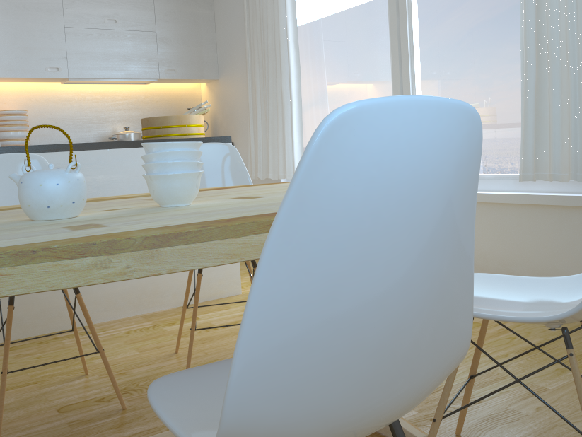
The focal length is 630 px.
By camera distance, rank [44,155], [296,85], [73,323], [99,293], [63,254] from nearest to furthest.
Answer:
[63,254] → [73,323] → [44,155] → [99,293] → [296,85]

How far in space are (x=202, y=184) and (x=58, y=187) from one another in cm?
141

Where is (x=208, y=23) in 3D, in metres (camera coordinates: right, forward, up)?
(-0.77, 5.74, 1.82)

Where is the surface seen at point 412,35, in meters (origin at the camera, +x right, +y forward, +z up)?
(0.76, 3.89, 1.15)

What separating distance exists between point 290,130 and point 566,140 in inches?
91.7

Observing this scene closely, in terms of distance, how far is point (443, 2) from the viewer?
3.68 m

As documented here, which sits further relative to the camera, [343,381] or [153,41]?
[153,41]

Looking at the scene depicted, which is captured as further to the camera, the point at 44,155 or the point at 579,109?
the point at 44,155

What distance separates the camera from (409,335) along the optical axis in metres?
0.82

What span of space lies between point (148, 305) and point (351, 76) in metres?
2.16

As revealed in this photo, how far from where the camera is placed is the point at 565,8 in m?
2.87

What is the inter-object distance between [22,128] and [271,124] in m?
2.02

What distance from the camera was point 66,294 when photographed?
2356 mm

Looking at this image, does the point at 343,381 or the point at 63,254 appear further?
the point at 63,254

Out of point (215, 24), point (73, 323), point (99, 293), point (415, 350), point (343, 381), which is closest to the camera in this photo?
point (343, 381)

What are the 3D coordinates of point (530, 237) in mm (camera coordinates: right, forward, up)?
(1239, 3293, -95)

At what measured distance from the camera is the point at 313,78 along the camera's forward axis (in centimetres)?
479

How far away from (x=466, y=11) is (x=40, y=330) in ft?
9.46

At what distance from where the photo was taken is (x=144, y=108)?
584cm

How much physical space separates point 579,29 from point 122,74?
372 cm

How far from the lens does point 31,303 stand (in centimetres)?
310

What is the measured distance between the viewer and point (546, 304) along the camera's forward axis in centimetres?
151

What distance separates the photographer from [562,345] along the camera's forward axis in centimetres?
257
